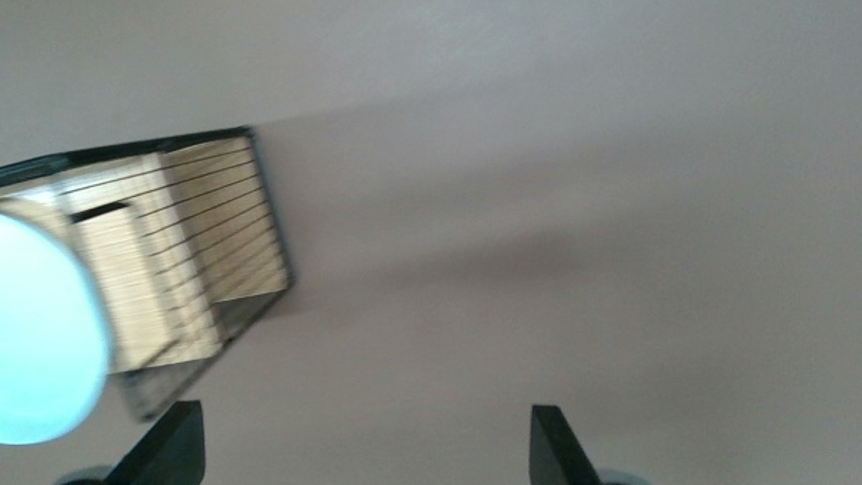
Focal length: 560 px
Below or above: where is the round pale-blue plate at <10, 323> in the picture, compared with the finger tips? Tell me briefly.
In the picture, the round pale-blue plate at <10, 323> is above the finger tips.
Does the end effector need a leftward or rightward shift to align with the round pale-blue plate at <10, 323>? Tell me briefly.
I'm going with left.
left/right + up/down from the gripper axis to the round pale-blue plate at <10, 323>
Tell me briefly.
The gripper should go 28.6 cm left and 4.9 cm down.
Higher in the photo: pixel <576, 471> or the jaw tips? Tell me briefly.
In the photo, the jaw tips appear higher than pixel <576, 471>.
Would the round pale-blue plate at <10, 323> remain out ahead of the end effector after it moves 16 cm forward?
yep
